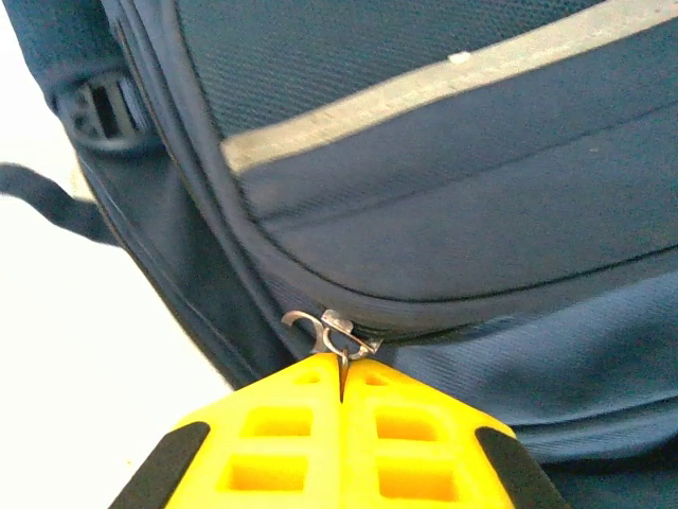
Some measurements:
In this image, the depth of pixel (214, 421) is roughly 6.5 centimetres.
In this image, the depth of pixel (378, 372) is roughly 8.2 centimetres.
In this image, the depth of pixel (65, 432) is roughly 17.9 centimetres.
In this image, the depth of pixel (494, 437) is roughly 6.1 centimetres.
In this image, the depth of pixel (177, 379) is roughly 18.6 centimetres.
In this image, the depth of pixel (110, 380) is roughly 18.5 centimetres.
